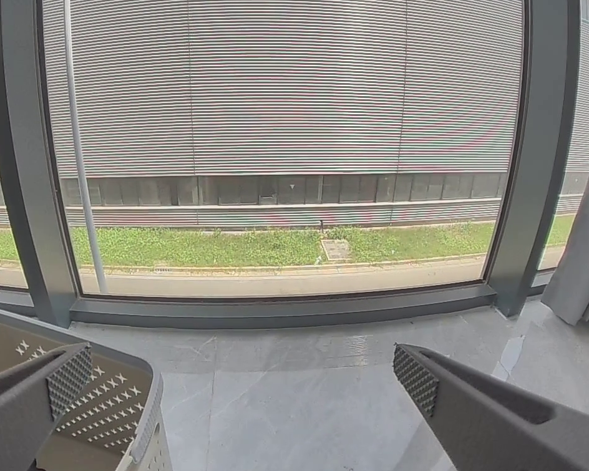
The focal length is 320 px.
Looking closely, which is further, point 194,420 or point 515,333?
point 515,333

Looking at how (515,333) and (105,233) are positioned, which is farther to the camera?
(515,333)

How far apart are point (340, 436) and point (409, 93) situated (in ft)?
2.83

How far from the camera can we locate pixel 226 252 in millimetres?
948

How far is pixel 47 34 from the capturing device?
1.896ft

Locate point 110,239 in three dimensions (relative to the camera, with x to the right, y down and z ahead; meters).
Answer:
(-0.542, 0.026, 0.867)

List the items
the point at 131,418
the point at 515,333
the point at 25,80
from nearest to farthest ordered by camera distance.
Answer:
the point at 131,418, the point at 25,80, the point at 515,333

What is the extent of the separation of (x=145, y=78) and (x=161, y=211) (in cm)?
36.8

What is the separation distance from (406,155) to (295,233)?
0.39 meters

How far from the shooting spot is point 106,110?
2.304 feet

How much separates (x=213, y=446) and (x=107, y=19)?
1030mm

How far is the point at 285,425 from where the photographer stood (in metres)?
0.70

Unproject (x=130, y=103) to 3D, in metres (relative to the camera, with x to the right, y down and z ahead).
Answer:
(-0.413, -0.330, 0.707)

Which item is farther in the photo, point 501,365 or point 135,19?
point 501,365

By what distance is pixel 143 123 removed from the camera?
2.415 ft

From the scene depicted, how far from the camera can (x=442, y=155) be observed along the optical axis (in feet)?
3.05

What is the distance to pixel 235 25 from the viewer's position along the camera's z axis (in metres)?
0.67

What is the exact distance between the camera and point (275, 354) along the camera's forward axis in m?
0.90

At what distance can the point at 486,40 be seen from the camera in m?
0.80

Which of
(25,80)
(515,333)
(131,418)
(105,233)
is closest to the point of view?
(131,418)

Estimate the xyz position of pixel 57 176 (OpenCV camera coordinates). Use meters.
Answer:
(-0.661, -0.151, 0.747)

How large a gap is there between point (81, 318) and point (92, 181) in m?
0.45

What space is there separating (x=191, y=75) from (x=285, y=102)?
248 mm
